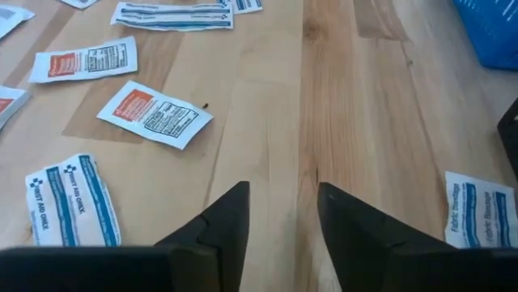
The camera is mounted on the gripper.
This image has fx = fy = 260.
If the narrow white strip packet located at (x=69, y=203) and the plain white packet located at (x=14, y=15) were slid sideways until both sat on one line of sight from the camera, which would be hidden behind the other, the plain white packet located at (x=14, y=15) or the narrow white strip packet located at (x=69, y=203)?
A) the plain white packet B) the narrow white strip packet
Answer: A
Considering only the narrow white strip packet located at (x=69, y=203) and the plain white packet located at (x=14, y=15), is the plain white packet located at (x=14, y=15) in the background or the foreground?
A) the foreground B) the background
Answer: B
